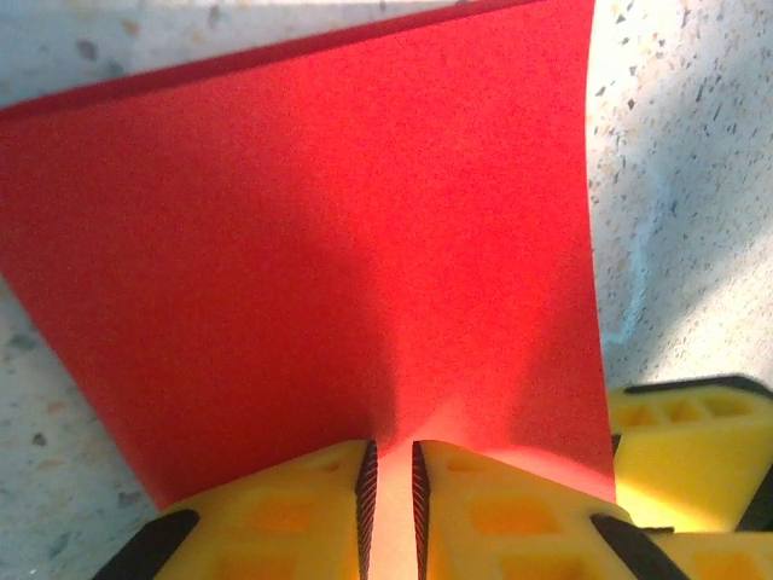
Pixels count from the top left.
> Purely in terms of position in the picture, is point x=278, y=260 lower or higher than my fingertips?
higher
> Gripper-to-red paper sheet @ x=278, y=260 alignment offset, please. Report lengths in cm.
1.6 cm to the left / 4.7 cm up
